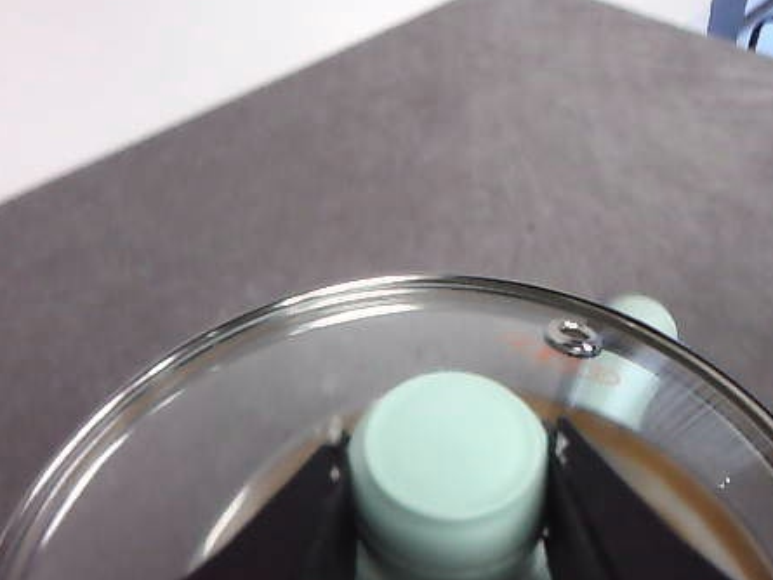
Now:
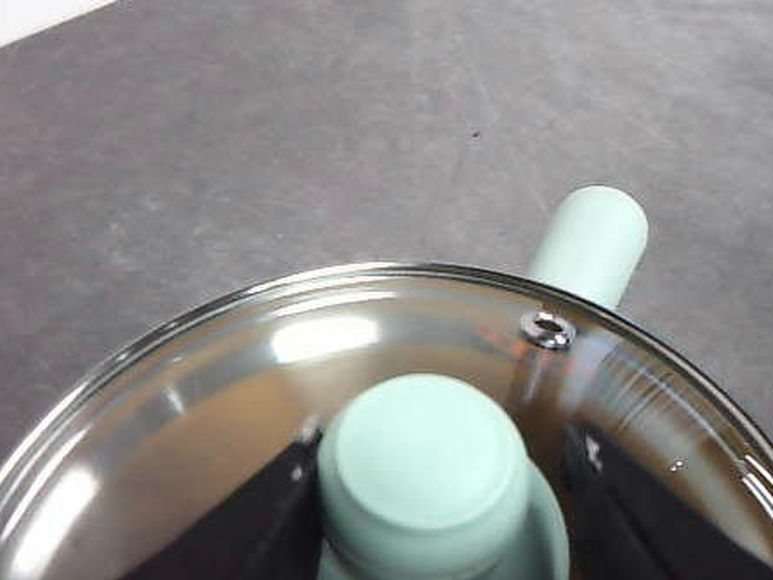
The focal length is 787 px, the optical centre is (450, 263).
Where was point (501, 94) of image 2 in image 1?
[552, 191]
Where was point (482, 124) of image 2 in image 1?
[535, 219]
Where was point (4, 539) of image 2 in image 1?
moved
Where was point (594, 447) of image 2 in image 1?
on the gripper
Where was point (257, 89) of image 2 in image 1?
[338, 187]
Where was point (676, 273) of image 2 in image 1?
[712, 359]
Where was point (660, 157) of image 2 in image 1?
[698, 250]
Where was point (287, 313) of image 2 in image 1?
moved
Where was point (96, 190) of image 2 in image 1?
[204, 279]
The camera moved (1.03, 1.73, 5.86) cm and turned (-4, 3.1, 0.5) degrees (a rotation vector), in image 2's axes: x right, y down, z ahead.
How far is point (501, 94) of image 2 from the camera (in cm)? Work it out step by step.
Match in image 1: (552, 191)
Lens distortion: small
Corrected for the turn = (552, 191) rotated by (4, -3.1, -0.5) degrees = (509, 135)
Disparity in y = 135 - 94 = 41 px
Pixels from centre = 135 - 263 = -128 px
Depth = (focal length * move down - pixels from centre * move ahead) / disparity = (787 * 1.73 - (-128) * 5.86) / 41 = (1361.51 - (-750.08)) / 41 = 2111.59 / 41 = 51.5 cm
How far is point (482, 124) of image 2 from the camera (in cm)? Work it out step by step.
Match in image 1: (535, 219)
Lens distortion: small
Corrected for the turn = (535, 219) rotated by (4, -3.1, -0.5) degrees = (492, 163)
Disparity in y = 163 - 124 = 39 px
Pixels from centre = 163 - 263 = -100 px
Depth = (focal length * move down - pixels from centre * move ahead) / disparity = (787 * 1.73 - (-100) * 5.86) / 39 = (1361.51 - (-586)) / 39 = 1947.51 / 39 = 49.9 cm
